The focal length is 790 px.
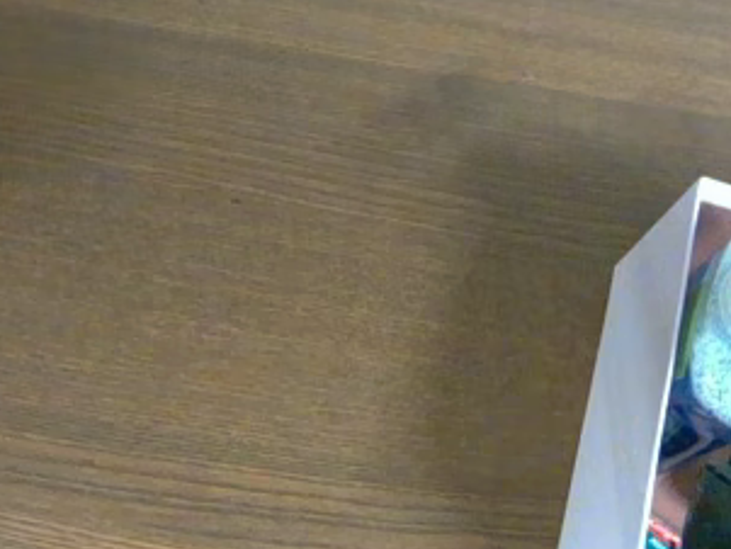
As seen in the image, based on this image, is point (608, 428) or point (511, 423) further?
point (511, 423)

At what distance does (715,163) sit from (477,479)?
23.5 cm

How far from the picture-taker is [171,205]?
41.7cm

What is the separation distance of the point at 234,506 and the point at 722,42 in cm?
40.5

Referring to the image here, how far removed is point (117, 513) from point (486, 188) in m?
0.252

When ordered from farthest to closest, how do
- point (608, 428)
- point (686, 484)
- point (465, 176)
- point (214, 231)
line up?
point (465, 176), point (214, 231), point (686, 484), point (608, 428)

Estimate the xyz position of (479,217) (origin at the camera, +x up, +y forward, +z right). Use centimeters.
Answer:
(3.1, 43.3, 6.1)

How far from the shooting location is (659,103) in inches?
18.82

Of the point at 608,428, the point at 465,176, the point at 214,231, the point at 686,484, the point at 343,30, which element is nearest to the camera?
the point at 608,428

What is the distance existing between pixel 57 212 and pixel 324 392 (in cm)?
17.1

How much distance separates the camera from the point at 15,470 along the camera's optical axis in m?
0.353

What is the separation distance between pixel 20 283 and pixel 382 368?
0.616 feet

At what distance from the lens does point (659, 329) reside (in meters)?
0.330

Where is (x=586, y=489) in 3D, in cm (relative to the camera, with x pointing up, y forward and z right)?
(-9.2, 35.2, 9.4)

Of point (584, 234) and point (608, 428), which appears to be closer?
point (608, 428)

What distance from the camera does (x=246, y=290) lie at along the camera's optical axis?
0.401 m

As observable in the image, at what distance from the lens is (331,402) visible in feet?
1.253

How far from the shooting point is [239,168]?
431 mm

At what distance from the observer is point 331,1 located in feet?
1.601

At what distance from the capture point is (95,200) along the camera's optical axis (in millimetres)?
414

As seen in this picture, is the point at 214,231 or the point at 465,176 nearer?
the point at 214,231

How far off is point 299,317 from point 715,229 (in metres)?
0.194

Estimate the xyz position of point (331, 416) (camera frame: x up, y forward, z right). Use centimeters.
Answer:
(-6.7, 37.9, -1.7)
